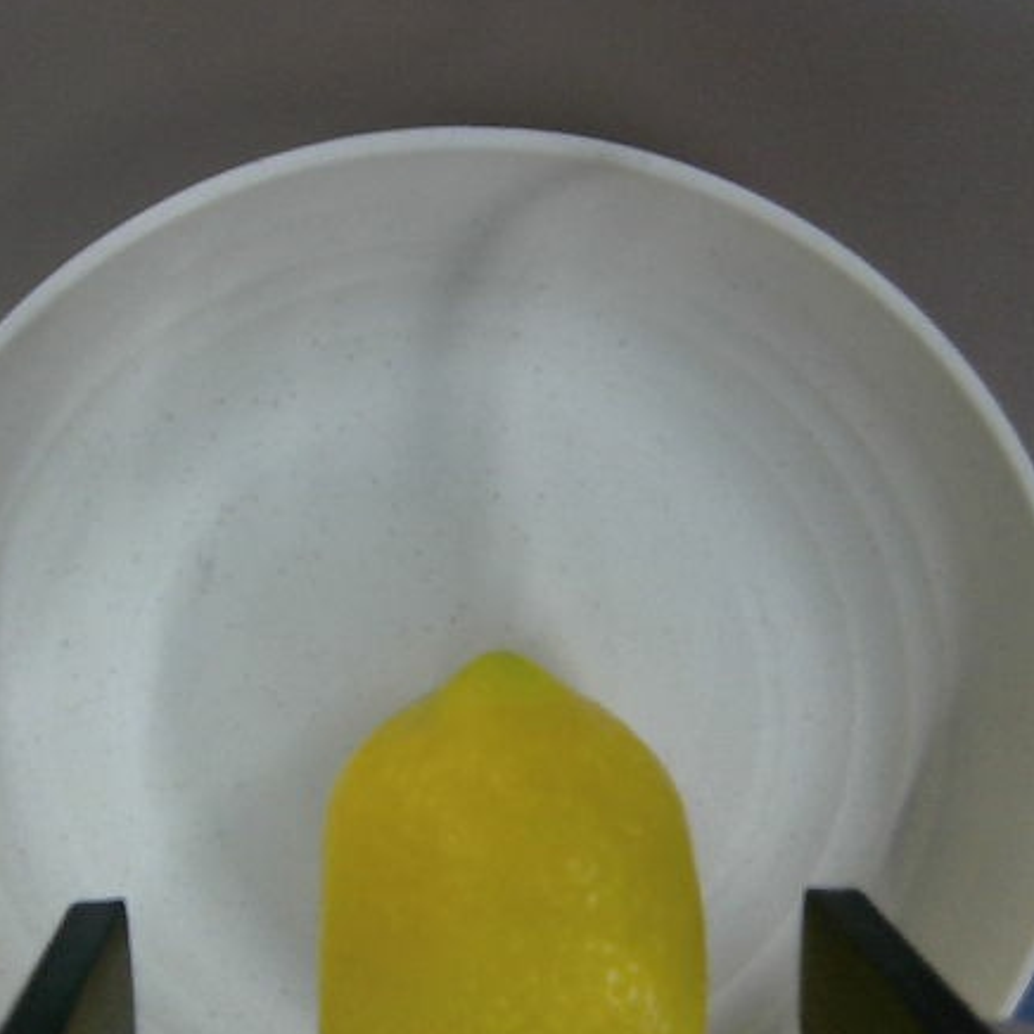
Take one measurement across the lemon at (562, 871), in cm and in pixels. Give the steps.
Actual size ≈ 5.3 cm
Edge pixels: (323, 871), (693, 871)
Size in pixels = 693 - 323 = 370 px
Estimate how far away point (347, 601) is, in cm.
19.4
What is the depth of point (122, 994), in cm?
14.1
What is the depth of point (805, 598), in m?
0.190
